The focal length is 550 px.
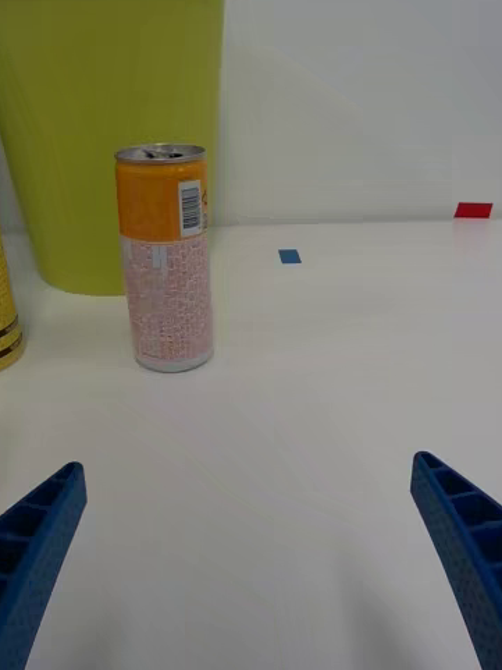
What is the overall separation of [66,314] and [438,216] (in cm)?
44.7

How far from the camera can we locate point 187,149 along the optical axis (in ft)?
1.029

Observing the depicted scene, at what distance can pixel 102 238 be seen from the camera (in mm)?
424

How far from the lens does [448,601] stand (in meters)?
0.211

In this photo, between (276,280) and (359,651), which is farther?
(276,280)

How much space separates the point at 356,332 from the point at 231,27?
33.5 centimetres

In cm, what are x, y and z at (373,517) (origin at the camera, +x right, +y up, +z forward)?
(5.5, -8.1, 24.7)

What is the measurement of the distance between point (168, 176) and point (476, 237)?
1.380 feet

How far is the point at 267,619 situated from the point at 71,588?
0.077m

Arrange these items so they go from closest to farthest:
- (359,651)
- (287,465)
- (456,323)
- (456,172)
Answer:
(359,651)
(287,465)
(456,323)
(456,172)

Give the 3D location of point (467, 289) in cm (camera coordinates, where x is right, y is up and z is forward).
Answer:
(18.6, 4.0, 46.6)

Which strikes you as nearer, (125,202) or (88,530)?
(88,530)

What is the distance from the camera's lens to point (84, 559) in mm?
226

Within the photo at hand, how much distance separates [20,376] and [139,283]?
0.102 m

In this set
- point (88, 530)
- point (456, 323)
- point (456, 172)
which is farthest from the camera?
point (456, 172)

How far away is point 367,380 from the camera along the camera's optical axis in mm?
342

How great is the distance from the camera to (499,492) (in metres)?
0.260

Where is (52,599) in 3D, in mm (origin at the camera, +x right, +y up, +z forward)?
(-76, -101, 210)

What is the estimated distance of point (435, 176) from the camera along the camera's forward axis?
620 millimetres

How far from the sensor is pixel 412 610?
0.680ft

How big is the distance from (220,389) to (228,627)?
0.151 meters

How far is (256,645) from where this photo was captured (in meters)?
0.195

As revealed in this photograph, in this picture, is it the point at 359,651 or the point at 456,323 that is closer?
the point at 359,651
